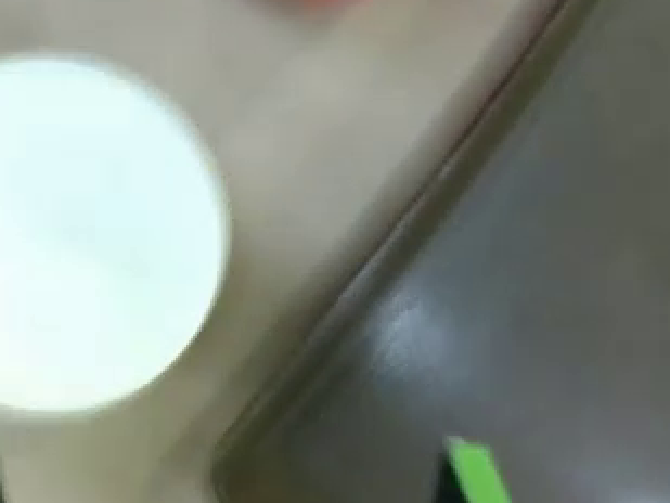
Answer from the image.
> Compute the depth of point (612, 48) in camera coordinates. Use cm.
~29.8 cm
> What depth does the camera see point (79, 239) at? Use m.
~0.227 m
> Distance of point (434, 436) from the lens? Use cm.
~29.9 cm
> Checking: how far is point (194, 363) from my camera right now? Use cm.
~28.6 cm
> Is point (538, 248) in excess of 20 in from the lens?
no
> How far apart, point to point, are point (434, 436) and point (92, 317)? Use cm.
~14.2 cm
